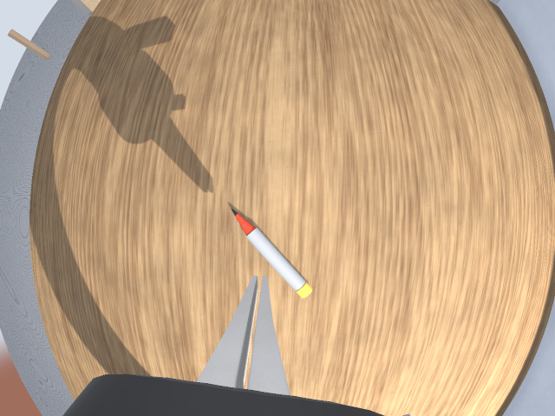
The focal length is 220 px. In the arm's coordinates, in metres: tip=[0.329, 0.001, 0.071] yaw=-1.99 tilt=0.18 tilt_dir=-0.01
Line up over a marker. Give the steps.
Marker: at (274, 257)
Going straight down, the gripper lands at: (270, 262)
Gap right in the picture ≈ 0.004 m
Gap up in the picture ≈ 0.006 m
Picture right, in the arm's axes = (cos(yaw), sin(yaw)) = (cos(-1.99), sin(-1.99)) = (-0.407, -0.913)
Picture up, in the arm's axes = (-sin(yaw), cos(yaw)) = (0.913, -0.407)
Move = gap right × picture right + gap up × picture up = 0.004 × (-0.407, -0.913) + 0.006 × (0.913, -0.407) = (0.004, -0.006) m
New position = tip + move = (0.329, 0.001) + (0.004, -0.006) = (0.333, -0.005) m
Length of the move = √(0.004² + (-0.006)²) = 0.007 m
Lined up to begin with (within 0.02 m)? 0.007 < 0.02, so yes
